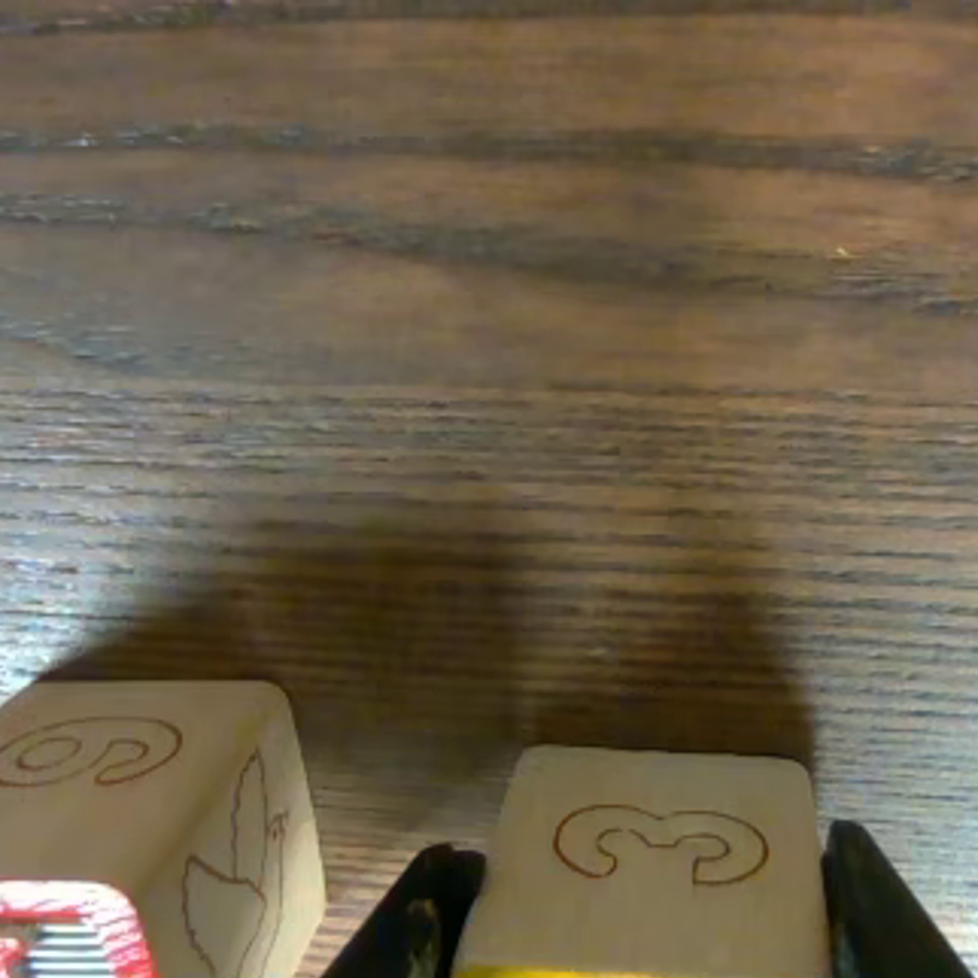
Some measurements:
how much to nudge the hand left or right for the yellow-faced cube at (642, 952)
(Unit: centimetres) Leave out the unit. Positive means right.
+0.3
